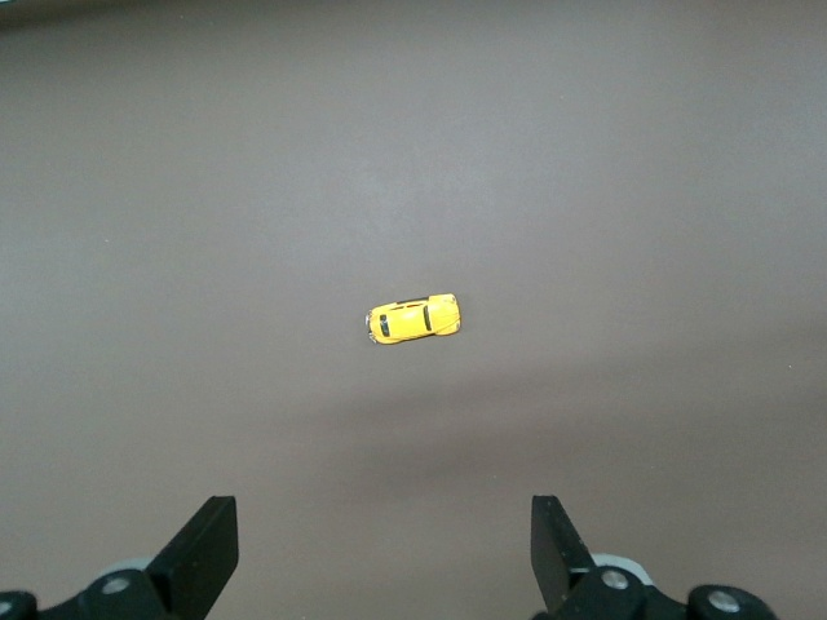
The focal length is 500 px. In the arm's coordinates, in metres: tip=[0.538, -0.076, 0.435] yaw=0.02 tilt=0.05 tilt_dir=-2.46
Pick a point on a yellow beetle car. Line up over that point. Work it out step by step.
Yellow beetle car: at (408, 319)
Where the gripper would land: (422, 327)
Offset right in the image ≈ -0.015 m
Offset up in the image ≈ 0.009 m
Image right, in the arm's axes = (cos(yaw), sin(yaw)) = (cos(0.02), sin(0.02)) = (1.000, 0.020)
Image up, in the arm's axes = (-sin(yaw), cos(yaw)) = (-0.020, 1.000)
Move = offset right × image right + offset up × image up = -0.015 × (1.000, 0.020) + 0.009 × (-0.020, 1.000) = (-0.015, 0.009) m
New position = tip + move = (0.538, -0.076) + (-0.015, 0.009) = (0.523, -0.067) m
Distance to move = √((-0.015)² + 0.009²) = 0.017 m
Already lined up (within 0.02 m)? 0.017 < 0.02, so yes
